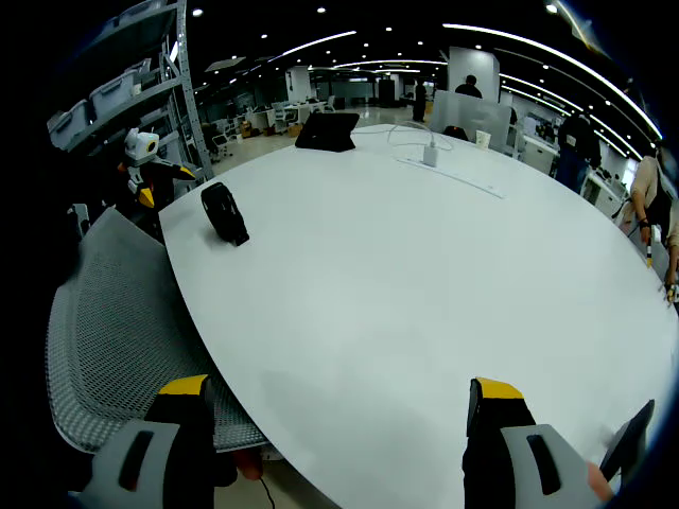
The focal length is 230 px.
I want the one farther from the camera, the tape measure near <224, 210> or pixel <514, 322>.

The tape measure near <224, 210>.

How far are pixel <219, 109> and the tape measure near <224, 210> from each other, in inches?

238.4 in.

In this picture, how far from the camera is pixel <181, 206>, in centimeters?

47.5 cm.

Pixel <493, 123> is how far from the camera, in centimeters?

78.4 cm.

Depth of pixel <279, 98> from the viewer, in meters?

4.446 m.

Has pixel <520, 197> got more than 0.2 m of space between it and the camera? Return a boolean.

True

